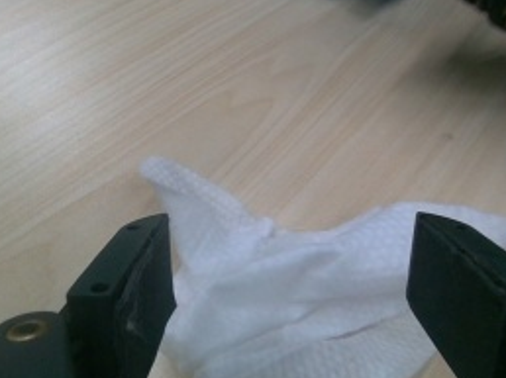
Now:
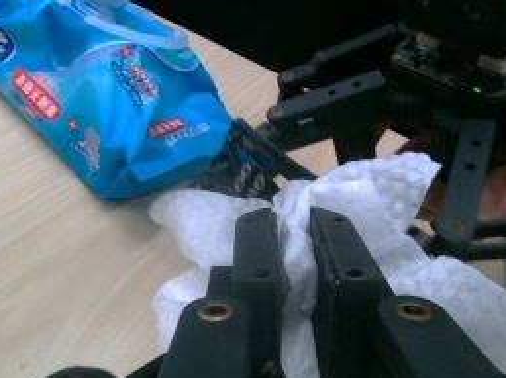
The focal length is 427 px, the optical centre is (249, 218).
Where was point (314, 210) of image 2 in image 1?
moved
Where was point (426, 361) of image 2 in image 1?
on the gripper
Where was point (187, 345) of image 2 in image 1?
on the gripper
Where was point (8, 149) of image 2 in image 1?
out of view
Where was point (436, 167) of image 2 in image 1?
out of view
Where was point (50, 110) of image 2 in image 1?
out of view
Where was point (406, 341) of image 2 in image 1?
on the gripper
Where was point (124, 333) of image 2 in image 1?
[365, 76]
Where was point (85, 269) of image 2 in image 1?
[322, 35]
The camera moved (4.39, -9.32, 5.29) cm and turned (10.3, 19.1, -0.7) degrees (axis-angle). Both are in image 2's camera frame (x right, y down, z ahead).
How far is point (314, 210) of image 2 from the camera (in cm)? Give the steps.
In image 1: it moved, so can't triangulate
Depth ≈ 10.9 cm
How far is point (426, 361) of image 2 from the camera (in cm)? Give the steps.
In image 1: it moves with the camera, so can't triangulate
Depth ≈ 5.9 cm
